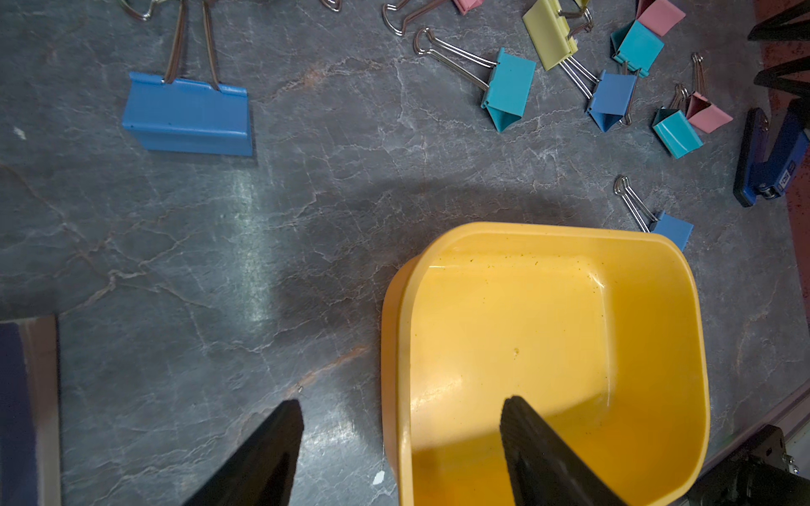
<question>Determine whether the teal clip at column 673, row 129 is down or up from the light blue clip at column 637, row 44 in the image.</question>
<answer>down</answer>
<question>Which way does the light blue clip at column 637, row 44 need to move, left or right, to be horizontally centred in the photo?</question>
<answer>left</answer>
